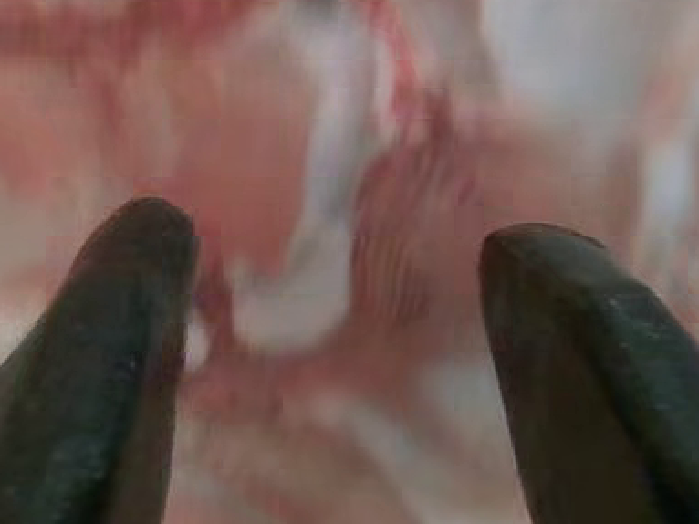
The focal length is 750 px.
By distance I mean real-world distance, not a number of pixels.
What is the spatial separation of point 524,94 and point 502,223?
0.95 inches

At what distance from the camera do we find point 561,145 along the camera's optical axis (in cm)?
11.6

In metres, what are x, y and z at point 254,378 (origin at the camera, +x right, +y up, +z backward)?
(-0.020, -0.025, -0.157)

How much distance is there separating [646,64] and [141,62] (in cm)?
7.5

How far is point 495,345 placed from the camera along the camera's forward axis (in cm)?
11.0

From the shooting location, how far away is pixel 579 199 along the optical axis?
12.2 cm

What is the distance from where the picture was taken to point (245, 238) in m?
0.13

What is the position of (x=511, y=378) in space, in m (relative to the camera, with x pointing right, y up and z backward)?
(0.021, -0.015, -0.099)

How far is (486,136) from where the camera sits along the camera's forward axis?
0.12 m

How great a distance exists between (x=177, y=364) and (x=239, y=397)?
0.234 ft

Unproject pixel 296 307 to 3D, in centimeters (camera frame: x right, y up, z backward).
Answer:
(-1.0, -0.9, -14.2)

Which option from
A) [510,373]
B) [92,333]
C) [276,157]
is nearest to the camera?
[92,333]

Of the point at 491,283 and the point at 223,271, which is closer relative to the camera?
the point at 491,283

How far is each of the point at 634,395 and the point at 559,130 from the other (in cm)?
5.8

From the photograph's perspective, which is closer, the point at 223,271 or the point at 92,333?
the point at 92,333

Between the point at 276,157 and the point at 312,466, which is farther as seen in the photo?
the point at 312,466

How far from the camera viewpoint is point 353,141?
0.12m

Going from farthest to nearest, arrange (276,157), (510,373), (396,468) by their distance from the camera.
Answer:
(396,468)
(276,157)
(510,373)

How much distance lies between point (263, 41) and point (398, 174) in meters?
0.03

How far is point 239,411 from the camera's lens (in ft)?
0.54

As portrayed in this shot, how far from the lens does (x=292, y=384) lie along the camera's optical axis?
15.7 cm

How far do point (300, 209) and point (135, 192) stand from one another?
0.03 meters

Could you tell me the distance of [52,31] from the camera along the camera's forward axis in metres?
0.11
